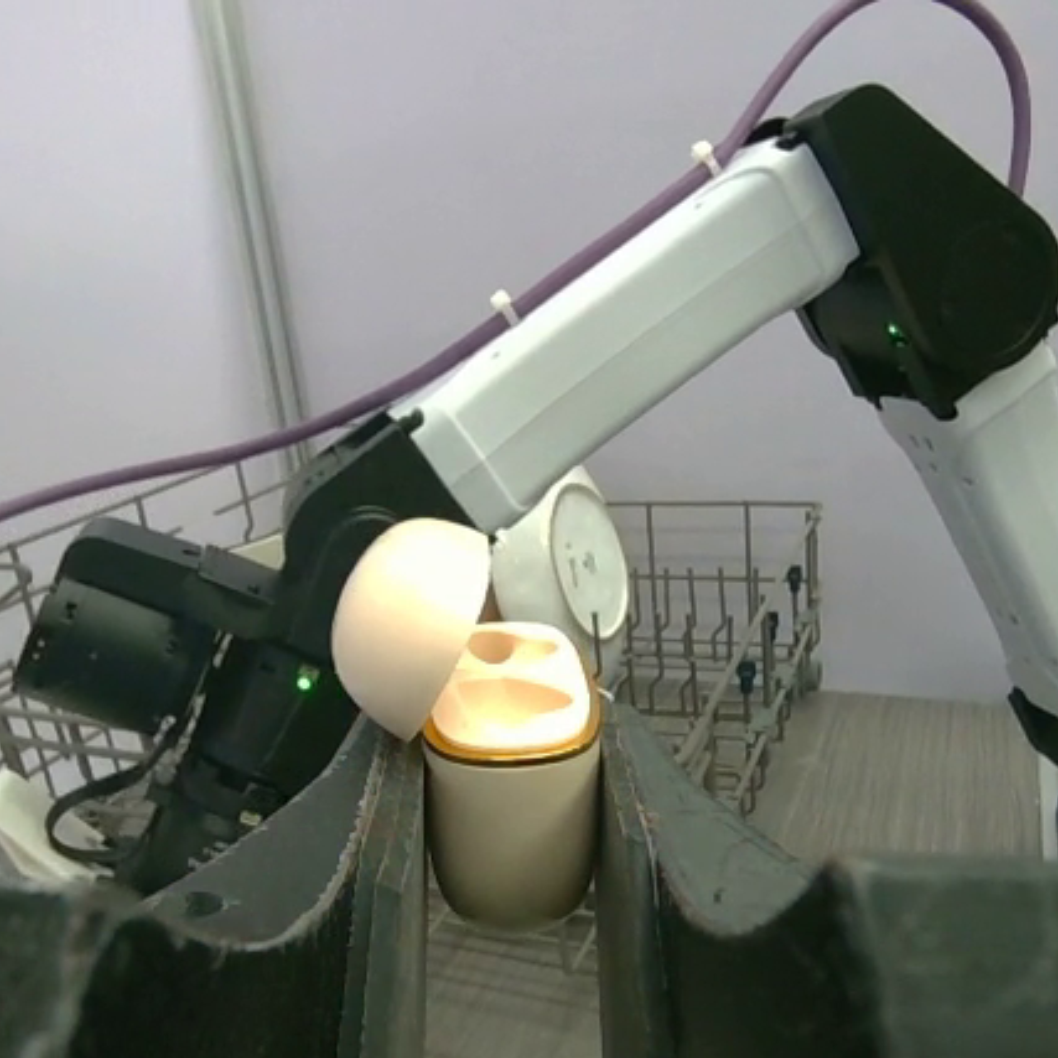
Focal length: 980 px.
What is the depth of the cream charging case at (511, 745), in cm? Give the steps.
Physical size ≈ 3.8 cm
Edges: (511, 623), (511, 927)
Size in the image = 927 - 623 = 304 px
Depth = focal length * physical size / size in the image = 980 * 3.8 / 304 = 12.2 cm
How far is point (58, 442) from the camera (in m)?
0.798
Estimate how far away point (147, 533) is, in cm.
35.9
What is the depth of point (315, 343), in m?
1.004
